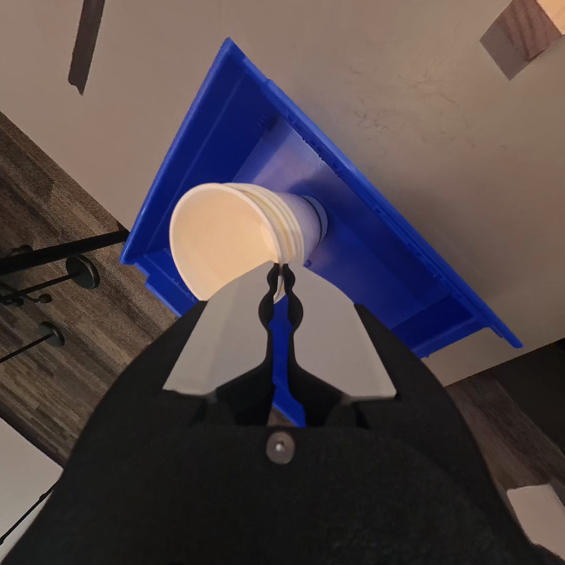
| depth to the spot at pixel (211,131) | 19.3 cm |
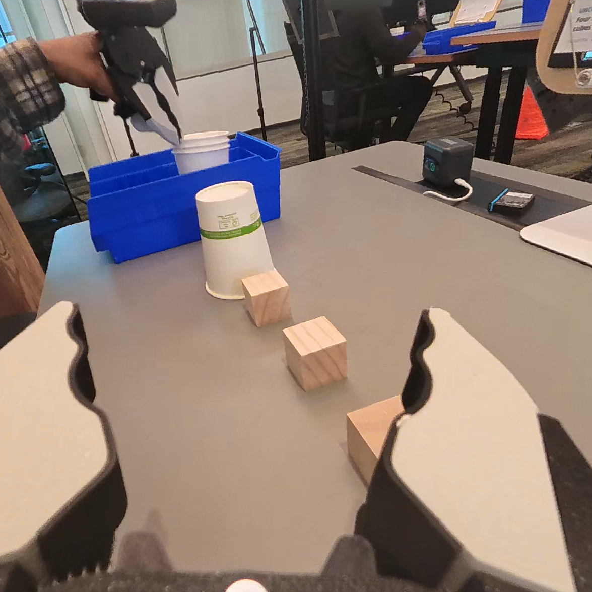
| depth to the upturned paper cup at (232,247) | 43.4 cm |
